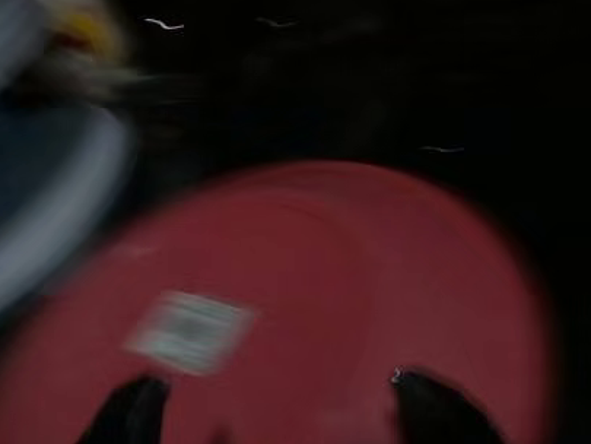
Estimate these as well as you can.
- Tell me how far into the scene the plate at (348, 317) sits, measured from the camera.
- Close to 7.3 inches.
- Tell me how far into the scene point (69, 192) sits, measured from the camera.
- Close to 13.3 inches.
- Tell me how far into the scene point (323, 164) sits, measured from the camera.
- Close to 10.9 inches.
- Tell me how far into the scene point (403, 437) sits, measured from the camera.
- Close to 4.0 inches.
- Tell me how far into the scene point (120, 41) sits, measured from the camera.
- Close to 18.7 inches.
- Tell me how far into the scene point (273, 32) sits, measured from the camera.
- Close to 17.1 inches.
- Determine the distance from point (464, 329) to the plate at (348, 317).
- Approximately 1.3 inches.
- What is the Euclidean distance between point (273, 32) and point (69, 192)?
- 7.5 inches
